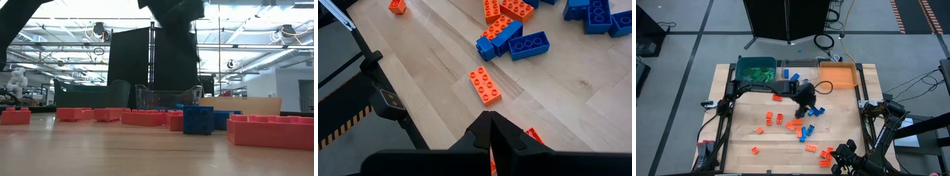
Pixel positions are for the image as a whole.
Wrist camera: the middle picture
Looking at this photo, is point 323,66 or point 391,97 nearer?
point 391,97

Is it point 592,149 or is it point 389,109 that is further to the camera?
point 389,109

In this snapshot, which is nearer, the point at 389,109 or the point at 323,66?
the point at 389,109

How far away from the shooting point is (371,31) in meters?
0.420

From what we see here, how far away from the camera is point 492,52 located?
285 millimetres

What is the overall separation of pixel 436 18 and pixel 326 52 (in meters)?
2.119

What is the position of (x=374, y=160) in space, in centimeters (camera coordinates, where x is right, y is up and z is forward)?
(-2.2, -1.6, 3.5)

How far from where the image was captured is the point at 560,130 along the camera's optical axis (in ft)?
0.764

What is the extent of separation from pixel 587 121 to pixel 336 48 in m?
2.363

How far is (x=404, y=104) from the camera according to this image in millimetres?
311

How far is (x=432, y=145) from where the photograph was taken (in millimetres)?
269

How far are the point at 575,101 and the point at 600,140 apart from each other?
6.0cm

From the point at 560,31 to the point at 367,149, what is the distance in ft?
4.791

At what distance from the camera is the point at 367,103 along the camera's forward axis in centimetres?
135.5

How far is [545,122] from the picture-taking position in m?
0.242

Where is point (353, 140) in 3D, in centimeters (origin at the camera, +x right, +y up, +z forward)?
(-98.1, -41.7, 126.5)

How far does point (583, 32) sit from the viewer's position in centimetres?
28.2
